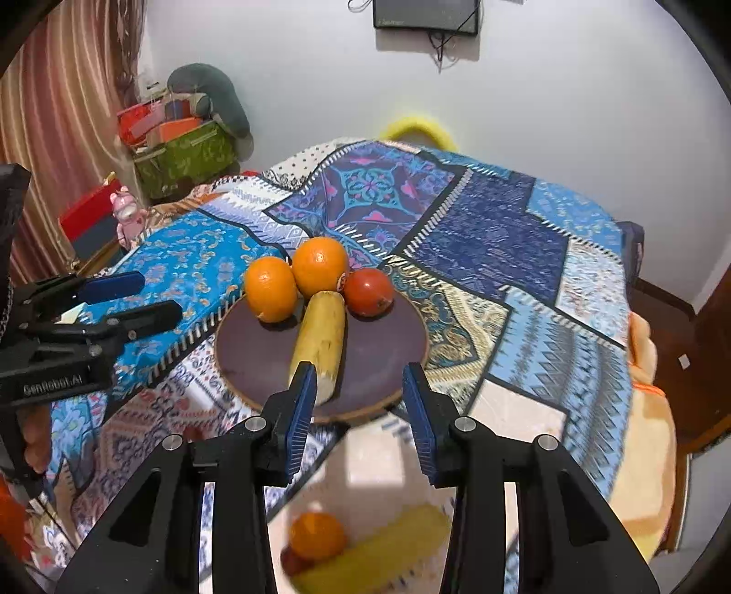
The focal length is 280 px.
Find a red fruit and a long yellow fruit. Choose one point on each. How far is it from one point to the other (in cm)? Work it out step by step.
Red fruit: at (368, 285), depth ≈ 26.8 cm
Long yellow fruit: at (320, 338), depth ≈ 21.2 cm
Offset in the image plane ≈ 5.8 cm
Depth offset = 26.8 - 21.2 = 5.6 cm
Total distance = √(offset in the image plane² + depth offset²) = √(5.8² + 5.6²) = 8.1 cm
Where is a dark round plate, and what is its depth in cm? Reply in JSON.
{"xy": [379, 347], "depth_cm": 25.2}
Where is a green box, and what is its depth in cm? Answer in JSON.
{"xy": [183, 155], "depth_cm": 102.9}
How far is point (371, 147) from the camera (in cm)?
46.4
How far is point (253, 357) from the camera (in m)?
0.239
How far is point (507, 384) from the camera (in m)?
0.226
